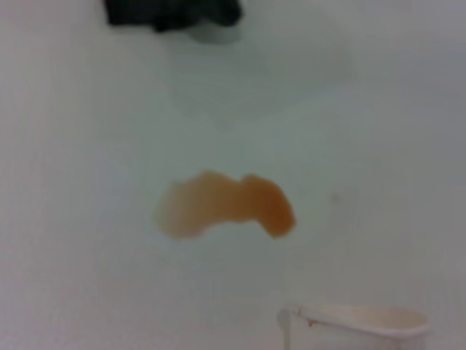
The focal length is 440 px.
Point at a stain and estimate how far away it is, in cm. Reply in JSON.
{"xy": [211, 200], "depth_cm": 23.1}
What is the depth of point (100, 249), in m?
0.209
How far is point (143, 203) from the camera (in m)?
0.221
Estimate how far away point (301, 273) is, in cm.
23.1
